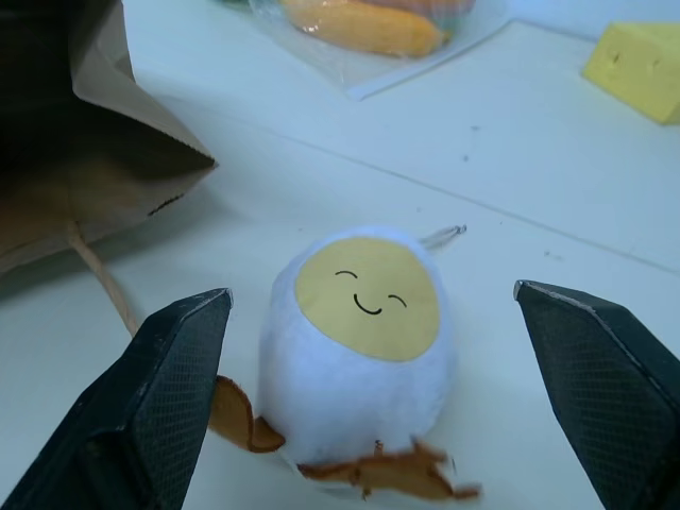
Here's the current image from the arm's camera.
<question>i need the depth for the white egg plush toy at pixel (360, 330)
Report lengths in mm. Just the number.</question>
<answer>121</answer>
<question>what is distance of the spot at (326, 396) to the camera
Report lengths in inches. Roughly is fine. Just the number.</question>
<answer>4</answer>
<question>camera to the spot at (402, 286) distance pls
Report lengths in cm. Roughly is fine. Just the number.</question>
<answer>14</answer>
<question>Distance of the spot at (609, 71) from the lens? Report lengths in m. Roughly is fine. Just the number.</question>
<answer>0.39</answer>
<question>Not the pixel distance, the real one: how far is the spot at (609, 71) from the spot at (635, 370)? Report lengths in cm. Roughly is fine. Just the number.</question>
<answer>44</answer>
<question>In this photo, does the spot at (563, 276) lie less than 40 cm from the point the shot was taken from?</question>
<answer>yes</answer>
